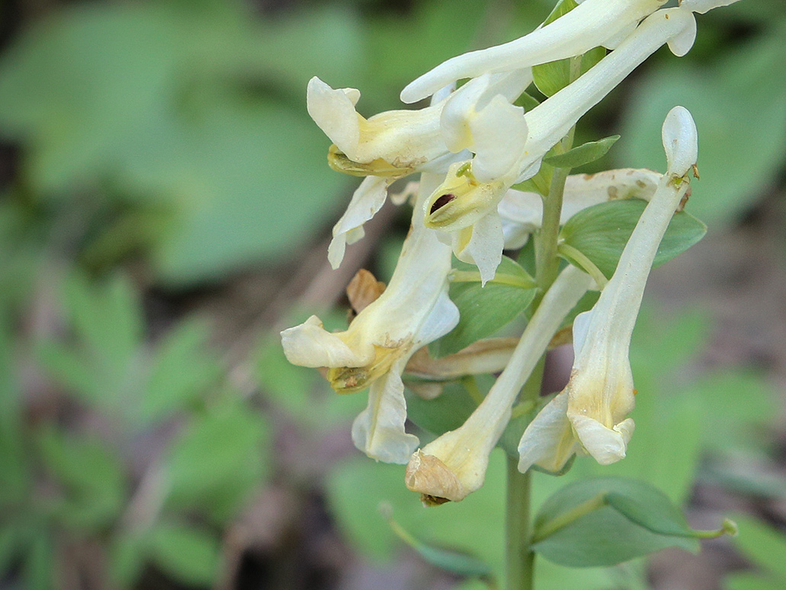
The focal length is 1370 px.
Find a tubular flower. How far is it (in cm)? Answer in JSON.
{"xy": [611, 332], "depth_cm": 9.5}
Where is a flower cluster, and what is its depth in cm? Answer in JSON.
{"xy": [504, 215], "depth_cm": 10.2}
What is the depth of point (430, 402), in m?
0.10
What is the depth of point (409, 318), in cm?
9.7
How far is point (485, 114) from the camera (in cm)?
8.7
